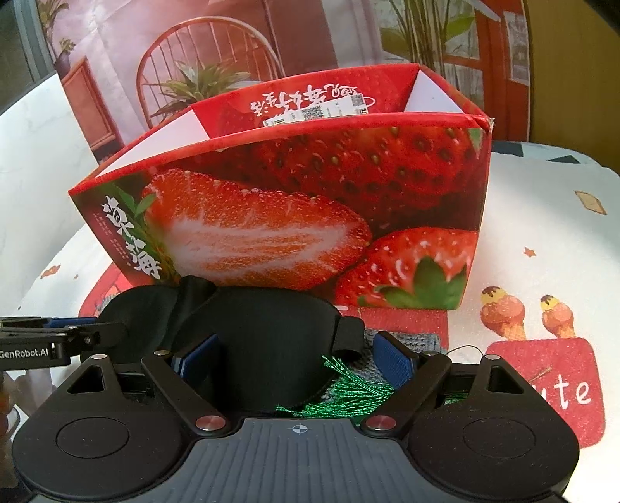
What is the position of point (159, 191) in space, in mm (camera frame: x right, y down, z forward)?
(-90, -51, 167)

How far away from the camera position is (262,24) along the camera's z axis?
426mm

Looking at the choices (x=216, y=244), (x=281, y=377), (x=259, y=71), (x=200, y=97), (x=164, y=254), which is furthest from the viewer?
(x=200, y=97)

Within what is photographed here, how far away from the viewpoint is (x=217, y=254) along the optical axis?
19.8 cm

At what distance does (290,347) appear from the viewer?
14.9 centimetres

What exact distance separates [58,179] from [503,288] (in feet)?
4.50

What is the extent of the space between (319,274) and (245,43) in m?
0.57

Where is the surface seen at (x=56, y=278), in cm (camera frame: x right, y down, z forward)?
(-41.6, 1.5, 36.7)

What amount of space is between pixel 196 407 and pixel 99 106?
988 millimetres

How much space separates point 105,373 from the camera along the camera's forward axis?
0.07 meters

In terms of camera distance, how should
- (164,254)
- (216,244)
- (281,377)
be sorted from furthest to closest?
(164,254) > (216,244) > (281,377)

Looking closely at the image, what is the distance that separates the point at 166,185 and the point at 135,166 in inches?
1.09

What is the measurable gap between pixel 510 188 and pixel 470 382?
11.69 inches

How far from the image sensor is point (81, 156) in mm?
871

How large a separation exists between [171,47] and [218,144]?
0.64 meters

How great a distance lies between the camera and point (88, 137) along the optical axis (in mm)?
726

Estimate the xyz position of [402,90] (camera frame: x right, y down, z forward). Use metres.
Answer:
(0.118, -0.205, 0.269)

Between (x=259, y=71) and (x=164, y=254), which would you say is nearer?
(x=164, y=254)

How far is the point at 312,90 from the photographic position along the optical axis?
29.8 cm

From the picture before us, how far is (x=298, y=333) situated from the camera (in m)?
0.15

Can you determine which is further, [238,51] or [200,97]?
[200,97]

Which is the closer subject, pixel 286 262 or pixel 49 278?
pixel 286 262

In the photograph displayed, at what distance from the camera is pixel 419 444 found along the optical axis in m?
0.05
